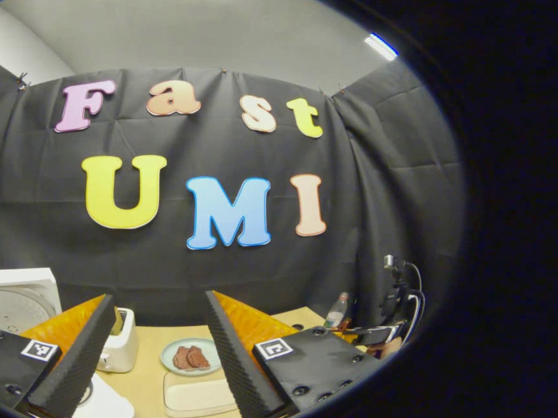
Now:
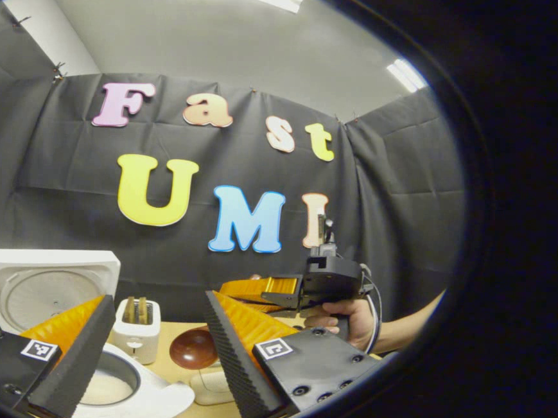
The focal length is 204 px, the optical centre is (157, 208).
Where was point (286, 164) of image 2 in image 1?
[267, 145]
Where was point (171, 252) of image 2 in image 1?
[148, 254]
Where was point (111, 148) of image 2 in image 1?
[76, 152]
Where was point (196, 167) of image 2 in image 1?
[163, 161]
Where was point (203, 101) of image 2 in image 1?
[167, 89]
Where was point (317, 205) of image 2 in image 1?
[309, 188]
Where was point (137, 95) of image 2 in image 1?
[97, 95]
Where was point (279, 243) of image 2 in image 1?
[267, 233]
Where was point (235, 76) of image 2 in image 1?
[207, 60]
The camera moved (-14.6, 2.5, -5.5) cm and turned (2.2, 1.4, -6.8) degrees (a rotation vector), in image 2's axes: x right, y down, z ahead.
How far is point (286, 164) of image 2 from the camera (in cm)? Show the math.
Same point in image 1: (267, 145)
Lens distortion: too large to triangulate
Depth by eye: about 90.5 cm
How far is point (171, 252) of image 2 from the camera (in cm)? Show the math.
Same point in image 1: (148, 254)
Lens distortion: too large to triangulate
Depth by eye: about 87.2 cm
